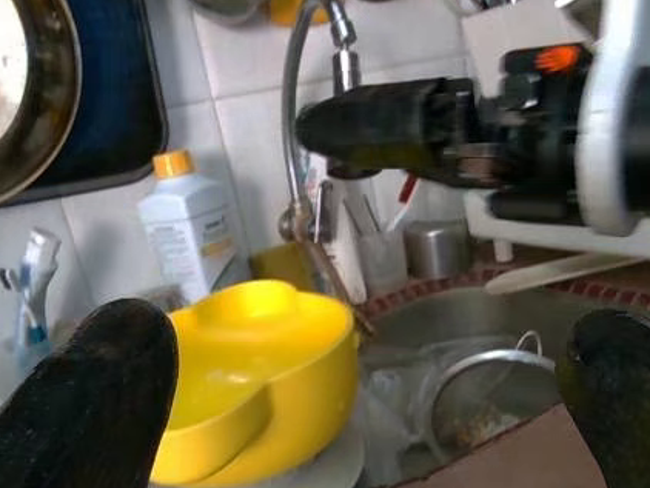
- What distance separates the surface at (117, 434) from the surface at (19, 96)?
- 55.6 cm
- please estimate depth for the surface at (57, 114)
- 59.4 cm
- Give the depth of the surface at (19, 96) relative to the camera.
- 55.1 cm
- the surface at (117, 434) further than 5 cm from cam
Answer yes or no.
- yes
